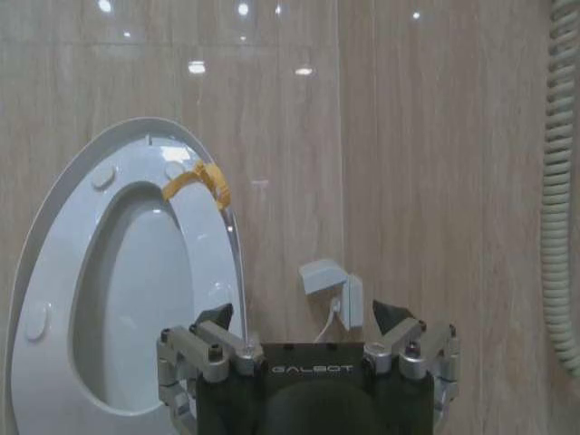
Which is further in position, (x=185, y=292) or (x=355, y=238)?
(x=355, y=238)

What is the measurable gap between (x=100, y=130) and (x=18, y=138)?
20.3 centimetres

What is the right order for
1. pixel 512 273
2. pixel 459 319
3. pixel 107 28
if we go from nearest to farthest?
pixel 512 273 → pixel 459 319 → pixel 107 28

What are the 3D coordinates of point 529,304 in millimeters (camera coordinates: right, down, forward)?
(252, 65, 307)

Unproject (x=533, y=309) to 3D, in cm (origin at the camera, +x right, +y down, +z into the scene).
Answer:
(25.3, 6.8, 30.4)

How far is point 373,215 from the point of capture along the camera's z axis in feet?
2.222

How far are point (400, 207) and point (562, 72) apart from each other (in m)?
0.325

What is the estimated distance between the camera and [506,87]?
32.9cm

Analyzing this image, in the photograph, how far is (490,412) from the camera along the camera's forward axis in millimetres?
361

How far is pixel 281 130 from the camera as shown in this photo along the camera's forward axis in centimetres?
85.6

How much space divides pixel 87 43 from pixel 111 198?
463 millimetres

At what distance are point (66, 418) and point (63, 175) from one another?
0.311 m

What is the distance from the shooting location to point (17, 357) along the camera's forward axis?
1.511ft

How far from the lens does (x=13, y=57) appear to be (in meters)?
0.758

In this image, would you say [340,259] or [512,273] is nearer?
[512,273]

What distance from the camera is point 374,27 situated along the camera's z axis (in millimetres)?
646

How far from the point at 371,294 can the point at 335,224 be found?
0.736 ft

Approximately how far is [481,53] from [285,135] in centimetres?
56.0

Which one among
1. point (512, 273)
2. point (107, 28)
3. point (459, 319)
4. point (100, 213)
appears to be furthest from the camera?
point (107, 28)

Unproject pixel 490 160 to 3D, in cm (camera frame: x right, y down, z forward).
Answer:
(24.1, -5.6, 35.3)

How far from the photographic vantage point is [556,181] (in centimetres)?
25.3

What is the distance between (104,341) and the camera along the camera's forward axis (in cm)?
52.6
